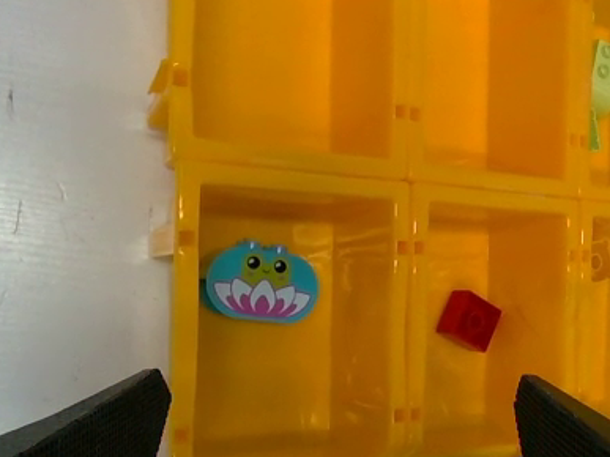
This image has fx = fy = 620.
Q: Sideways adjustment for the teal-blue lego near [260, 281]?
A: 5.0 centimeters left or so.
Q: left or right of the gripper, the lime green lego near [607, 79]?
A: Going by the photo, right.
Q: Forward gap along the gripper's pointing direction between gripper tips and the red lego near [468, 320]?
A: Roughly 17.3 centimeters.
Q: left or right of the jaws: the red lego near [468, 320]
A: That's right.
